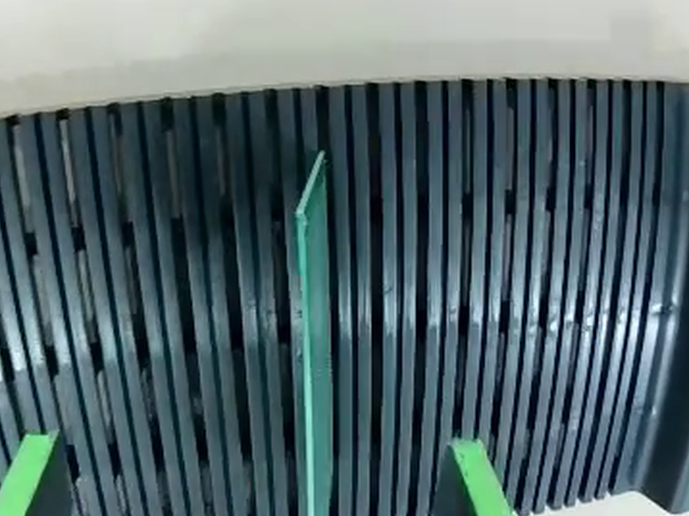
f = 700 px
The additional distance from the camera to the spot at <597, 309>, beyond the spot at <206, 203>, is 43mm.
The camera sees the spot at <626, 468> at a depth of 283mm.
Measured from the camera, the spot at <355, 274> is 230mm away.
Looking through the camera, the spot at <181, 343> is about 223mm away.
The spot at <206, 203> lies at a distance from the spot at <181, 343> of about 49mm.
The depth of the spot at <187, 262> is 216mm.
